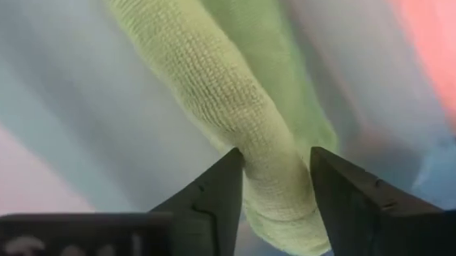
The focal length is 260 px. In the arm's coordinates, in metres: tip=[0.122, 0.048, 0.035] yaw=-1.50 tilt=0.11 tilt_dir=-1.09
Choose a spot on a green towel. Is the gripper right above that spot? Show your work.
Green towel: pixel (197, 12)
Going straight down, the gripper lands at: (278, 155)
Gap right in the picture ~ -0.031 m
Gap up in the picture ~ 0.056 m
Picture right, in the arm's axes = (cos(yaw), sin(yaw)) = (cos(-1.50), sin(-1.50)) = (0.071, -0.997)
Picture up, in the arm's axes = (-sin(yaw), cos(yaw)) = (0.997, 0.071)
Move = gap right * picture right + gap up * picture up = -0.031 * (0.071, -0.997) + 0.056 * (0.997, 0.071) = (0.054, 0.035) m
Goal = tip + move = (0.122, 0.048) + (0.054, 0.035) = (0.176, 0.083) m
Length of the move = sqrt(0.054**2 + 0.035**2) = 0.064 m
Lined up (within 0.02 m)? 0.064 >= 0.02, so no
